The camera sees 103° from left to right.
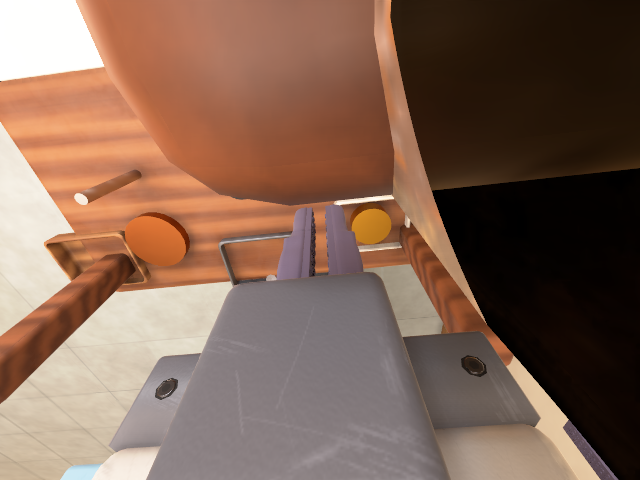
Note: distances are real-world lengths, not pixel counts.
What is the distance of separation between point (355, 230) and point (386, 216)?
0.060m

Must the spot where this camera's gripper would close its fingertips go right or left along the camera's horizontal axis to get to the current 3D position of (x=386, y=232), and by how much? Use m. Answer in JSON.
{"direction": "right", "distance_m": 0.122}

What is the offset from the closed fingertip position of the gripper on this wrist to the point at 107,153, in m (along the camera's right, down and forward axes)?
(-0.350, -0.128, 0.251)

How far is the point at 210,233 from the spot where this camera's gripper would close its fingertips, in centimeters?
39.1

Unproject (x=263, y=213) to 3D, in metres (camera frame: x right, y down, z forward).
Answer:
(-0.106, -0.050, 0.476)

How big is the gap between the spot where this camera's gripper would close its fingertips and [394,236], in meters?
0.367

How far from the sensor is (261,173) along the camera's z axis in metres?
0.028

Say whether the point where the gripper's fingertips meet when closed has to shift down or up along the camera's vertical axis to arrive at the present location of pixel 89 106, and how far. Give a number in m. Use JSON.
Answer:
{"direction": "up", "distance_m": 0.187}

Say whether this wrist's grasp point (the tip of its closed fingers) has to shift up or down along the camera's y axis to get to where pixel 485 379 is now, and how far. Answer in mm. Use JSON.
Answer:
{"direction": "down", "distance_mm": 43}

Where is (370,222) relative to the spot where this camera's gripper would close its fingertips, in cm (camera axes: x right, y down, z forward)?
(9.1, -1.7, 28.9)

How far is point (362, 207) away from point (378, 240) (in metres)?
0.070

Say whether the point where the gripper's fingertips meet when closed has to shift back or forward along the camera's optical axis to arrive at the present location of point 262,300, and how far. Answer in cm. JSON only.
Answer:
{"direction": "back", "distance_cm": 12.2}

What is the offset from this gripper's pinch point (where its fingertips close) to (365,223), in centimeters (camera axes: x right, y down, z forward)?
(8.2, -1.5, 29.0)

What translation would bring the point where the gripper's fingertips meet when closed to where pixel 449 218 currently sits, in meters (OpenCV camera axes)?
(0.029, 0.010, -0.110)

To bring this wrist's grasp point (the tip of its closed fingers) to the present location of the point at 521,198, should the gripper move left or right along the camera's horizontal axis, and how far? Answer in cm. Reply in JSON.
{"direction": "right", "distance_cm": 5.1}

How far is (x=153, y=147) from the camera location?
0.416m

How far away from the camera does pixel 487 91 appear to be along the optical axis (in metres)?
0.022

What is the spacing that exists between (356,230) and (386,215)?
0.194 feet

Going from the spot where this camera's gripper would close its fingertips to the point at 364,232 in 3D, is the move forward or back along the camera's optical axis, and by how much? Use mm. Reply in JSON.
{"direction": "forward", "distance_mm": 299}

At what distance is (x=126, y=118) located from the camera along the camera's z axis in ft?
1.293
